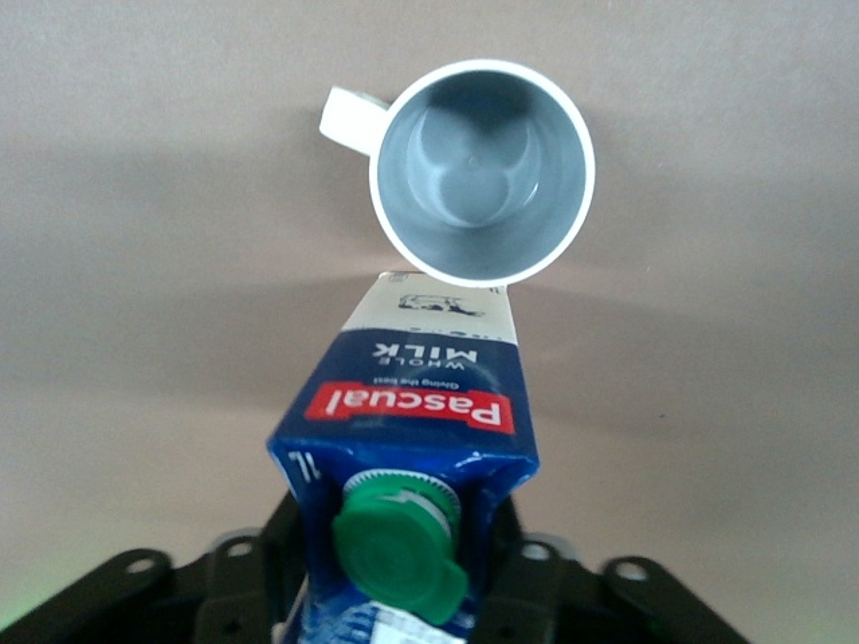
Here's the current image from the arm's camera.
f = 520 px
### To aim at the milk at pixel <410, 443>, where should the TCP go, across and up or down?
Right by 0.2 in / up by 1.5 in.

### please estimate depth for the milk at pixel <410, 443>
Approx. 4.7 in.

